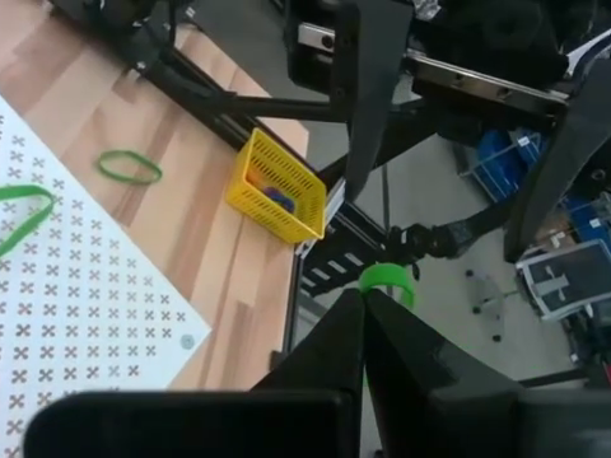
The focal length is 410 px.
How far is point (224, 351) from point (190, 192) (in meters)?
0.200

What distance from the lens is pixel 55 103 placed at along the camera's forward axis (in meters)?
0.441

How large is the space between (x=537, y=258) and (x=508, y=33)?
3.622m

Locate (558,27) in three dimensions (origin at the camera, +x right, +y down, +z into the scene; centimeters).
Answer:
(10.2, -8.2, 16.0)

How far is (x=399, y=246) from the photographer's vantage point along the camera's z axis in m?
0.799

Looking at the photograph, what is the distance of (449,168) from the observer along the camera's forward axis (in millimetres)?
4533

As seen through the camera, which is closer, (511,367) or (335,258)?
(335,258)

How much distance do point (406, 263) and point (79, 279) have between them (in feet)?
2.158

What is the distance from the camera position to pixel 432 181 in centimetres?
391.8

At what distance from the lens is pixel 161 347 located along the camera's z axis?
260 millimetres

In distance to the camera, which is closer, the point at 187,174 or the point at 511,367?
the point at 187,174

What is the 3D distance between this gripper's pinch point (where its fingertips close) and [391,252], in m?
0.717

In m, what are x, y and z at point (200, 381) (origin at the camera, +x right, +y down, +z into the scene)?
(-0.107, 0.156, 0.427)

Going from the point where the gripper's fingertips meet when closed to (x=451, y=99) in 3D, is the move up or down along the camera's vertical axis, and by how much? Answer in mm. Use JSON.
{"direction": "up", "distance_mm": 80}

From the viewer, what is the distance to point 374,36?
156 mm

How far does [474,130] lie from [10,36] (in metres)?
0.475

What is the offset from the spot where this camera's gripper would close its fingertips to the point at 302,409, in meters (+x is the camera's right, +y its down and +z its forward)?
(-0.016, -0.005, -0.075)

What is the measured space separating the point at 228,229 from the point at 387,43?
1.375ft

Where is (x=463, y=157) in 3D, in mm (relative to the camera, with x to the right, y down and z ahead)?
(1812, -822, 4623)

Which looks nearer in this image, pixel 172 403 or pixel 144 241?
pixel 172 403

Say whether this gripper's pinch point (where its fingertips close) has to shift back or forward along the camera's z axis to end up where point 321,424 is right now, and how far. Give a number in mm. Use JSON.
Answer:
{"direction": "back", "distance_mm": 74}

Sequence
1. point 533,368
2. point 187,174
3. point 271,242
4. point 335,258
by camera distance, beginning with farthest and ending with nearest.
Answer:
point 533,368, point 335,258, point 271,242, point 187,174

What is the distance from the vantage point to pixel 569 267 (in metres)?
3.114

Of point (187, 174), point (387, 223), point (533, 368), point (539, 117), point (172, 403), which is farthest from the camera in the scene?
point (533, 368)

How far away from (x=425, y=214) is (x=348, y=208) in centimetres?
286.9

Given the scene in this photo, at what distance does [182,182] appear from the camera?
1.719 feet

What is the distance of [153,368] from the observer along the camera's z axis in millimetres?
251
